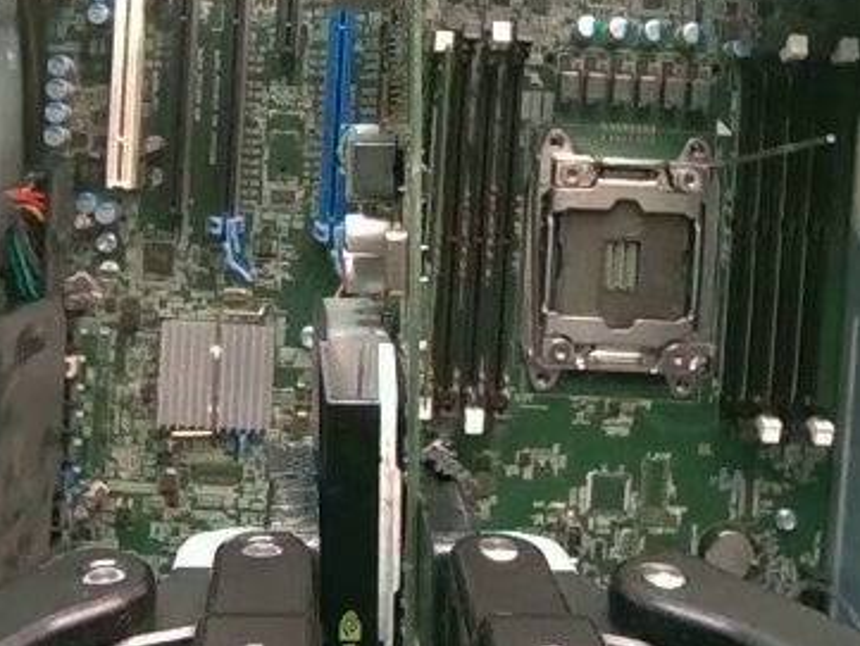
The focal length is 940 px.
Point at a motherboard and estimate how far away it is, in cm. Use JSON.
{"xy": [599, 184], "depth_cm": 36.7}
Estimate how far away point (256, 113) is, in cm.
37.1
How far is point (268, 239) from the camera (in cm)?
37.2
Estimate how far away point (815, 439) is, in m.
0.356
